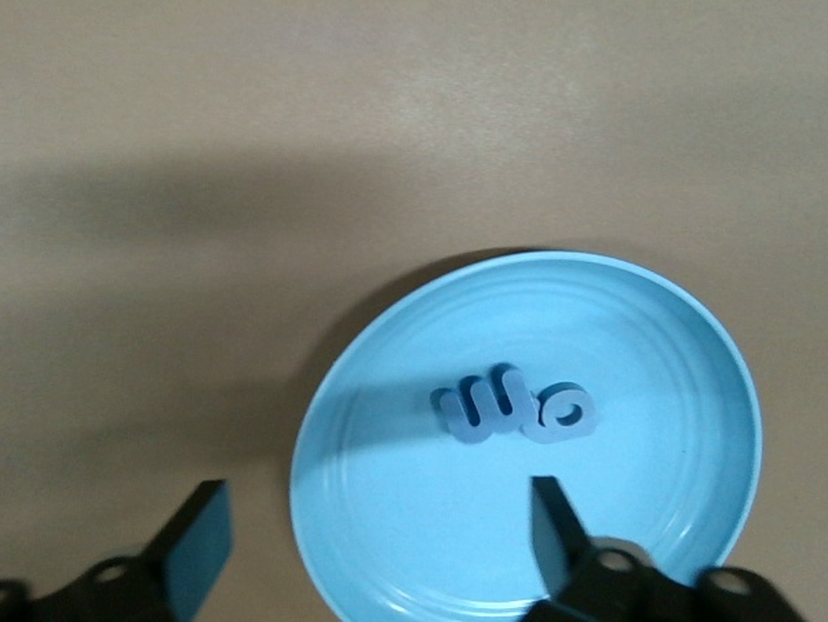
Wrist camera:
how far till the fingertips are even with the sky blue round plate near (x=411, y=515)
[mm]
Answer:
66
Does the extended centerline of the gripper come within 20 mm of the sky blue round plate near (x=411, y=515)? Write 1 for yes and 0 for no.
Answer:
0
